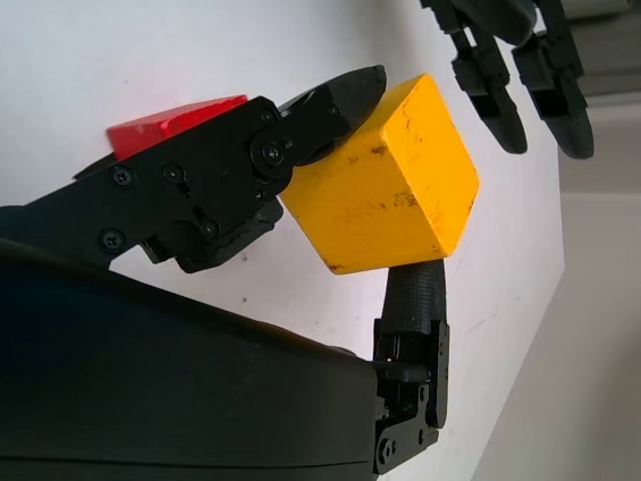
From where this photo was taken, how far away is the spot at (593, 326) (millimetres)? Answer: 826 mm
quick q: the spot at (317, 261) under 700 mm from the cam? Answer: yes
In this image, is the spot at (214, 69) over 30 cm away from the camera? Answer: no
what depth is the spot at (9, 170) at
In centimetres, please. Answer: 18.0 cm
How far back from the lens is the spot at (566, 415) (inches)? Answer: 28.8 in
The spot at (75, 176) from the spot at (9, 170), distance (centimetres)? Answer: 2.4 cm
